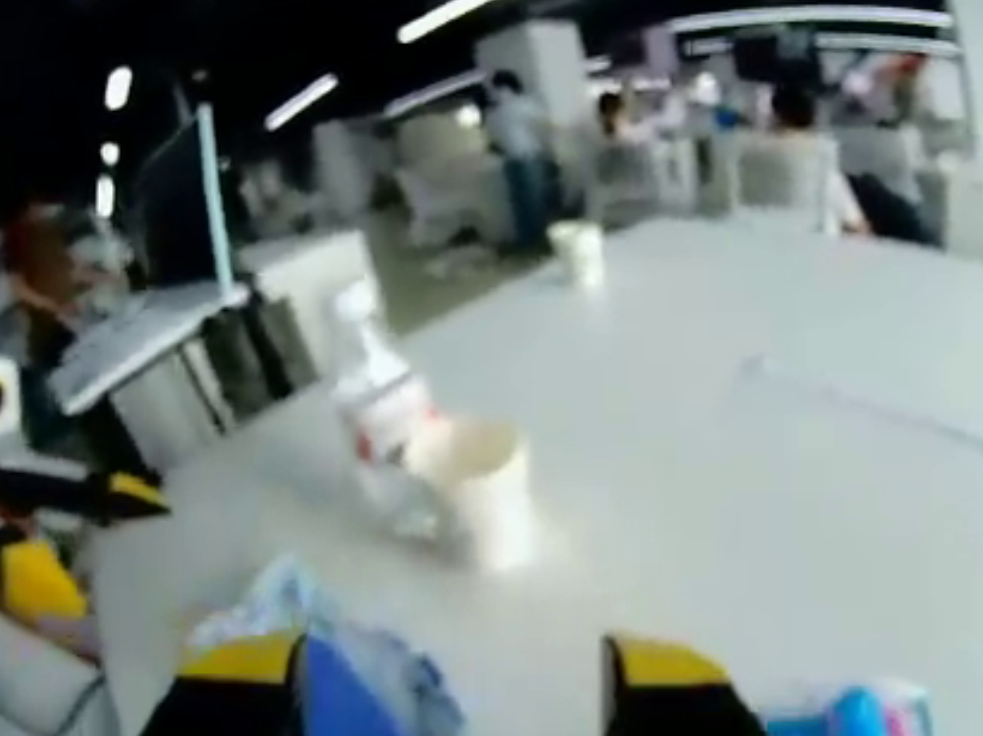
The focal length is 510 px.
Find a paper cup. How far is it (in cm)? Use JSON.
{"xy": [495, 471], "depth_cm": 26.1}
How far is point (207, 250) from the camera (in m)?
0.56
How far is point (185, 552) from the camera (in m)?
0.40
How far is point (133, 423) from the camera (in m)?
1.62
